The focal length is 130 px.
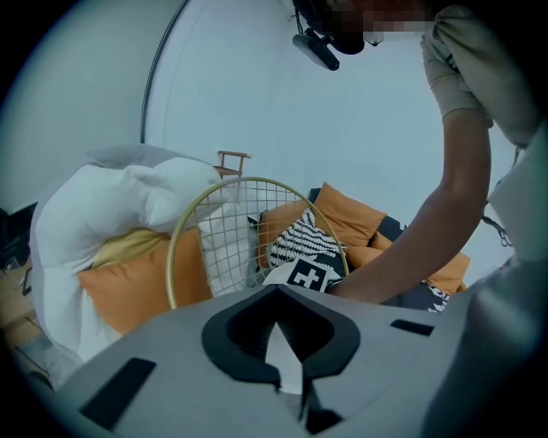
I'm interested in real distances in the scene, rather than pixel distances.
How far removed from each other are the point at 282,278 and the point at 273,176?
1.22 meters

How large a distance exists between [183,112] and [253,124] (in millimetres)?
640

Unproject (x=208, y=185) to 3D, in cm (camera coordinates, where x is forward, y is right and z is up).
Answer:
(35.8, -19.6, 10.4)

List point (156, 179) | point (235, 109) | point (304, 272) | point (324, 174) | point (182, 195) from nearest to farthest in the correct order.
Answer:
point (304, 272), point (156, 179), point (182, 195), point (235, 109), point (324, 174)

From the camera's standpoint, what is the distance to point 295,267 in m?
0.20

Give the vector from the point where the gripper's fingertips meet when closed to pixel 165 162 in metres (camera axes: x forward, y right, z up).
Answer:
(0.152, -0.289, 0.204)

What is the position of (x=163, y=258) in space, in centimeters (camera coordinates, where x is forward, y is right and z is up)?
(28.2, -30.3, -10.7)

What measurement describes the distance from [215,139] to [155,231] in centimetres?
86.8

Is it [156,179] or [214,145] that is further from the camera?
[214,145]

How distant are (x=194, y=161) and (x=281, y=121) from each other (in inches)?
47.90

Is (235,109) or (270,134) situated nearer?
(235,109)

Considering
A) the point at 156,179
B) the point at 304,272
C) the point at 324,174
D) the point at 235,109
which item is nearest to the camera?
the point at 304,272

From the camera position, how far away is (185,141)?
0.69 meters

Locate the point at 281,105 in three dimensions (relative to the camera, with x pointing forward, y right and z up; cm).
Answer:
(107.8, 7.9, 118.3)

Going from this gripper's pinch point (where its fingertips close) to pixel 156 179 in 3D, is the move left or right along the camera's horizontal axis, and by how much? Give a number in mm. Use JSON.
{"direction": "left", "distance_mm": 293}

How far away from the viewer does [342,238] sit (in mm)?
871

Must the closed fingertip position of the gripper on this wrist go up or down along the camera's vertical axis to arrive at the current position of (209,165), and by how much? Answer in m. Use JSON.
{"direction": "up", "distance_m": 0.229}

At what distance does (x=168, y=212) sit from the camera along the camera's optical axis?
0.958ft

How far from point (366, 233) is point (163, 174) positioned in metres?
1.17

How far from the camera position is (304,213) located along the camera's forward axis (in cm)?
95.4

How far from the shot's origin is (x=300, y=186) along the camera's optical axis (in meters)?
1.30

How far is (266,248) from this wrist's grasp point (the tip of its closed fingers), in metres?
0.62

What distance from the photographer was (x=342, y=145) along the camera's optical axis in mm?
962

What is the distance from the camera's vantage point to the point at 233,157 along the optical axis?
39.73 inches

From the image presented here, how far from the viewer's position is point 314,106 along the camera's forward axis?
3.095ft

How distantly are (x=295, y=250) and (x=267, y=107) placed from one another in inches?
54.10

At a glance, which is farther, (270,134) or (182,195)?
(270,134)
